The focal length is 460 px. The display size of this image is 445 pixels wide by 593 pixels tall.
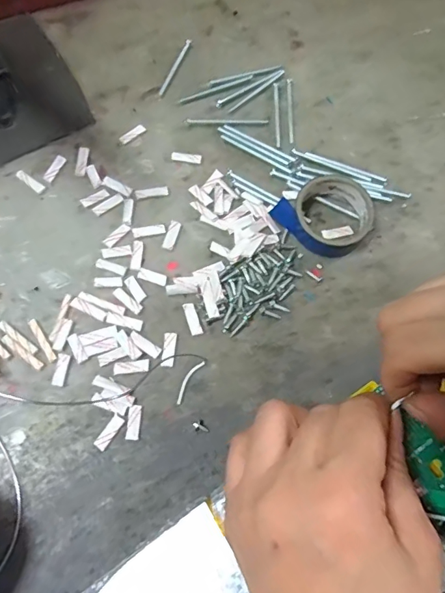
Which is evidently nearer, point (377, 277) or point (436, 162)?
point (377, 277)

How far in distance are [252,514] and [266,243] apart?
18.0cm

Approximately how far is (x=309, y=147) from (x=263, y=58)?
9.9 centimetres

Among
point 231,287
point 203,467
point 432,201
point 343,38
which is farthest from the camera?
point 343,38

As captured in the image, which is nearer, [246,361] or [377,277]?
[246,361]

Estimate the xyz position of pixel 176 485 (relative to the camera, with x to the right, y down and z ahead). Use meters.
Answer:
(-0.025, 0.104, 0.251)

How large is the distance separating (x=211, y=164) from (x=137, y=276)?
0.103 m

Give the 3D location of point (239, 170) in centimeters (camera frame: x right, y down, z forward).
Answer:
(1.2, -9.2, 33.3)

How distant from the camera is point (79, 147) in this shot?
335mm

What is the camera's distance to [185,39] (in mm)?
384

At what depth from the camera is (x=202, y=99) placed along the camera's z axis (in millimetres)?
357

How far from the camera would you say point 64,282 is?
0.294 m

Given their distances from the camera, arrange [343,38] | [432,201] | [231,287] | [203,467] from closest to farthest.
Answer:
[203,467]
[231,287]
[432,201]
[343,38]

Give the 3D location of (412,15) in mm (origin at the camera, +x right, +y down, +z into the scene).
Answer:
(170, -251, 408)

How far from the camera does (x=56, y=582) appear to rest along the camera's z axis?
230 millimetres

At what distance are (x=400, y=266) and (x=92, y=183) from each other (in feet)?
0.724

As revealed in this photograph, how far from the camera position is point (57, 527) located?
239mm

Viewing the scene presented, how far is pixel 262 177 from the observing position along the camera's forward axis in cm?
33.0

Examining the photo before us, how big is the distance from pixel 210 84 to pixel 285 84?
6.0 centimetres

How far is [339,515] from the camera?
15.3 centimetres

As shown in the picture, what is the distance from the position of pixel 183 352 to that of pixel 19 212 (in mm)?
151

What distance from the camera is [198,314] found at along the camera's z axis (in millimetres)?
287

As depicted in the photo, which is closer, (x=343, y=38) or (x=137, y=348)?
(x=137, y=348)
